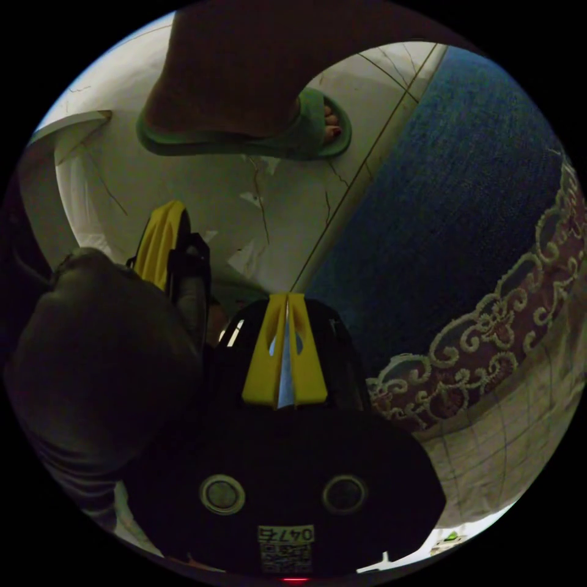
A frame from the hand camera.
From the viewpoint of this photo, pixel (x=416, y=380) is 13.3 centimeters away.
